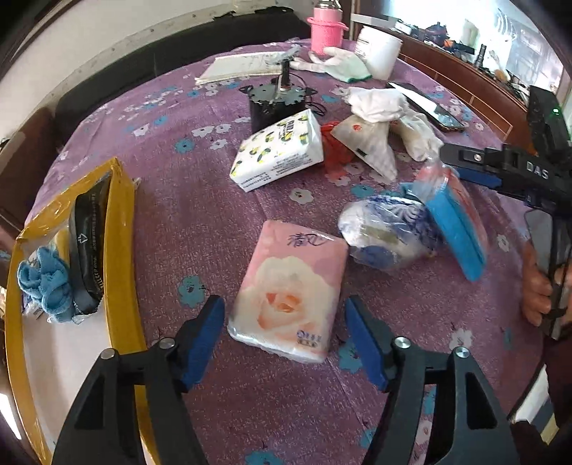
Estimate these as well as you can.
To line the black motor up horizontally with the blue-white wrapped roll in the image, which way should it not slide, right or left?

left

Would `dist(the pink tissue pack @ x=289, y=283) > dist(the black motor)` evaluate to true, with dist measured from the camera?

no

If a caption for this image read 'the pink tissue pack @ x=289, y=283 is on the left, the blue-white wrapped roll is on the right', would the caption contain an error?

no

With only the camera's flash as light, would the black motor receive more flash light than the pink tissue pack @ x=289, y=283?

no

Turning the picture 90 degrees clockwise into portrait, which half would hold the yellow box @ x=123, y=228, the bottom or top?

top

